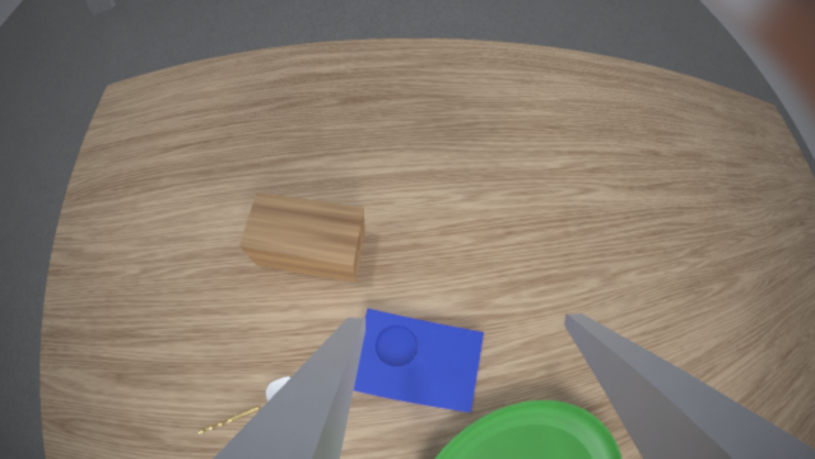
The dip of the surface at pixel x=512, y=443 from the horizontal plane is 0 degrees.
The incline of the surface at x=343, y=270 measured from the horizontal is 90 degrees.
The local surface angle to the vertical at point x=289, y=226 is 90 degrees.
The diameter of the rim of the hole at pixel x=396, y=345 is 3 cm.
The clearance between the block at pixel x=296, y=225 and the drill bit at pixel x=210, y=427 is 10 cm.
